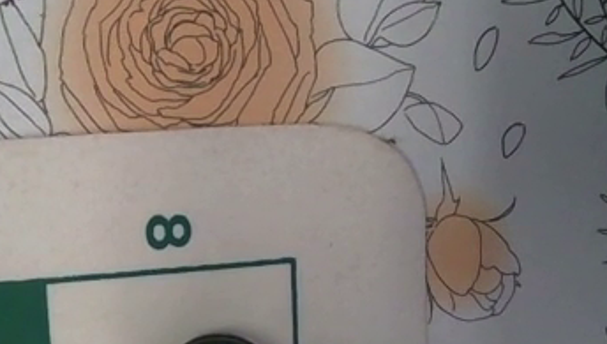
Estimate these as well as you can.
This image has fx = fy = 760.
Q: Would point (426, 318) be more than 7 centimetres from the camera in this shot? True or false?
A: true
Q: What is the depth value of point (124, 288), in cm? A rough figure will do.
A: 11 centimetres
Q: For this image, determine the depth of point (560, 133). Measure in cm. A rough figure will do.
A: 13 centimetres
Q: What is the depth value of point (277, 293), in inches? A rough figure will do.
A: 5 inches
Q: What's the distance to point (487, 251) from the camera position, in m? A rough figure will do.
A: 0.13 metres
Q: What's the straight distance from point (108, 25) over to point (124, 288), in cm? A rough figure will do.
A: 4 centimetres
